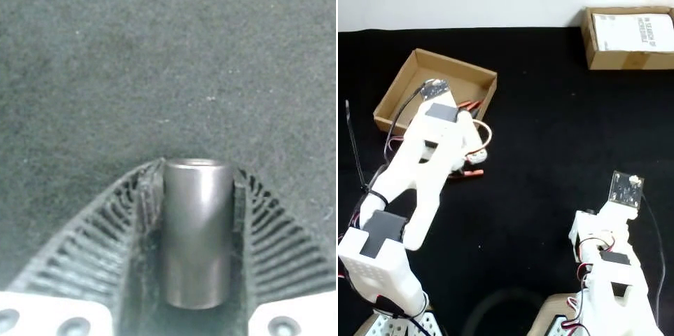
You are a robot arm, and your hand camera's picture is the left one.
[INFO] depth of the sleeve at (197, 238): 109 millimetres
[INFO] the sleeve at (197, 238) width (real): 17 millimetres
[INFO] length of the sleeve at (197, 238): 36 millimetres
